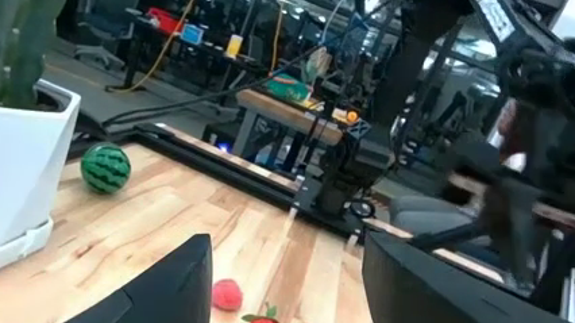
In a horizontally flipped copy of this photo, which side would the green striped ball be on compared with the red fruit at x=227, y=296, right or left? right
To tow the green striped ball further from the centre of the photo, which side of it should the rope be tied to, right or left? left
